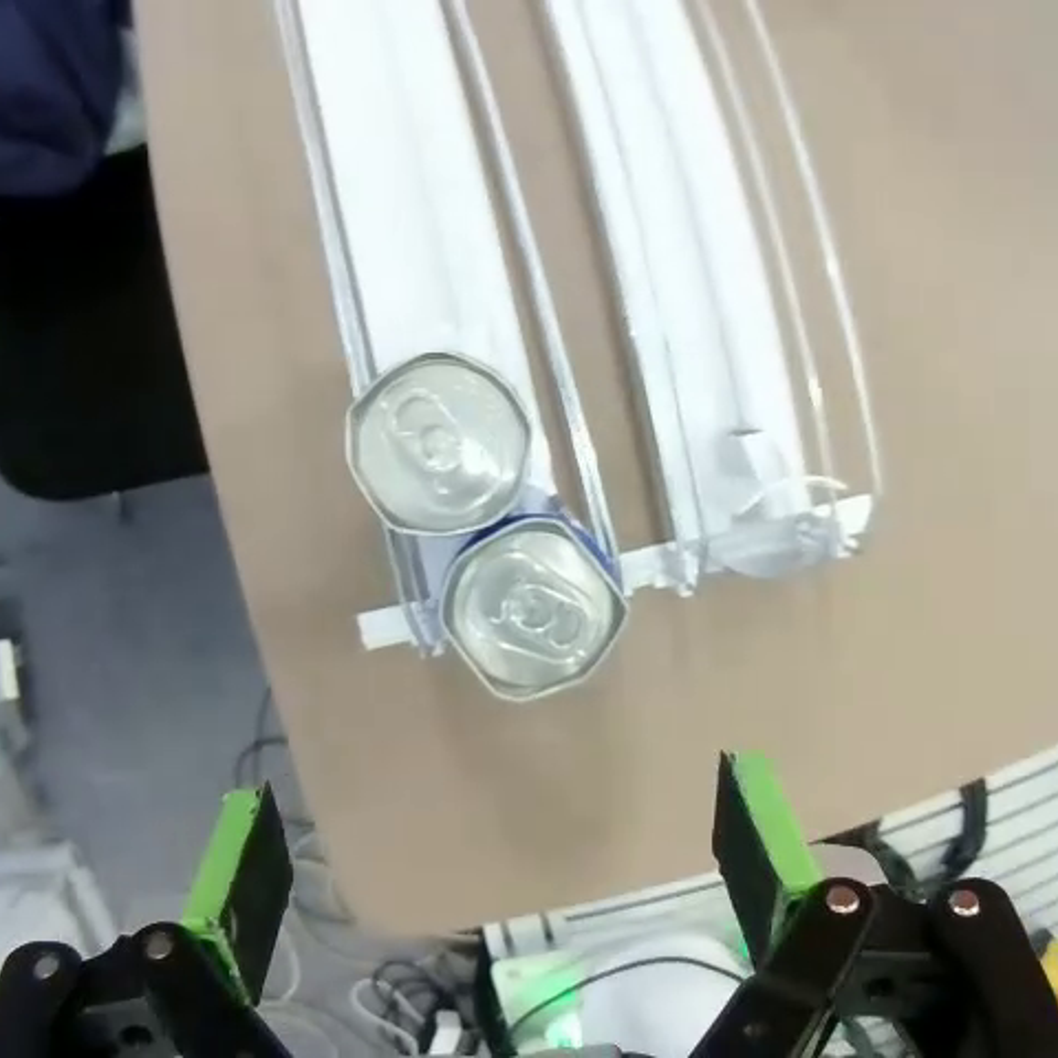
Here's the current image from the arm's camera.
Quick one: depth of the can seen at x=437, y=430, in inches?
8 in
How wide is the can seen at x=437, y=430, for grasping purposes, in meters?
0.05 m
